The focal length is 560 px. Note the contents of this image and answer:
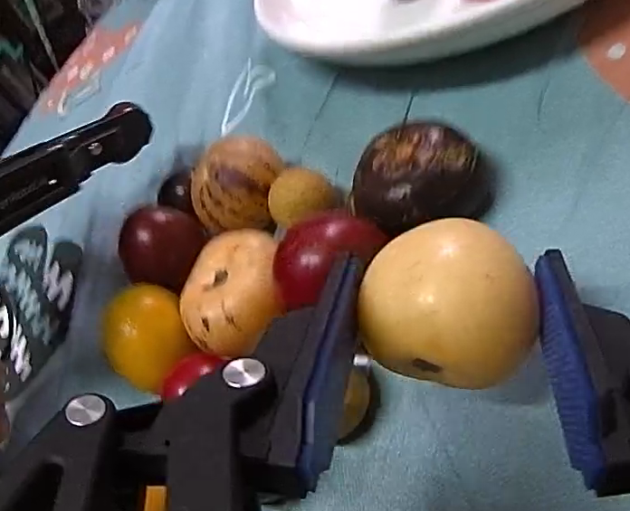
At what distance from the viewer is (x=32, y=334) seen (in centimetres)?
30.6

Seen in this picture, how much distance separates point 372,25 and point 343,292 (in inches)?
7.39

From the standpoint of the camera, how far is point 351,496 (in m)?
0.15

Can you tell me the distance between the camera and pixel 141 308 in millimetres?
201

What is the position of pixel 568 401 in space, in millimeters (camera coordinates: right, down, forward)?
(39, 26, 82)

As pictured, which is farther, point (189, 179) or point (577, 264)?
point (189, 179)

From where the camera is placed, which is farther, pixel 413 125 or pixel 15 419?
pixel 15 419

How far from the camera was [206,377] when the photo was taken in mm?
85

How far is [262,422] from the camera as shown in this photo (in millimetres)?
81

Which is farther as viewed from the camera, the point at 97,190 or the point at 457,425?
the point at 97,190

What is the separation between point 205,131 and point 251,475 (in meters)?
0.26

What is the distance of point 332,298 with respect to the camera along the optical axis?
0.350 ft

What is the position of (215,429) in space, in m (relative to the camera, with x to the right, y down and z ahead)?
(-0.015, 0.024, 0.074)

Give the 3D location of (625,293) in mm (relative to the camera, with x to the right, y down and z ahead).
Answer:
(80, 13, 131)

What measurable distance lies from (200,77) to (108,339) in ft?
0.68

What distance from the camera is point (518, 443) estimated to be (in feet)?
0.43

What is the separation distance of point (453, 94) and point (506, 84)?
23mm

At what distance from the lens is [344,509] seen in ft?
0.49

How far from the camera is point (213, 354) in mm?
186

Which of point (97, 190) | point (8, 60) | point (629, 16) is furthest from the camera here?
point (8, 60)

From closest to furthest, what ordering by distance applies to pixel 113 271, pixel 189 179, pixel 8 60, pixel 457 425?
pixel 457 425 < pixel 189 179 < pixel 113 271 < pixel 8 60

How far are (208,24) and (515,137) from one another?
0.30 metres

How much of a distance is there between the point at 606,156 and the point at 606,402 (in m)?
0.11
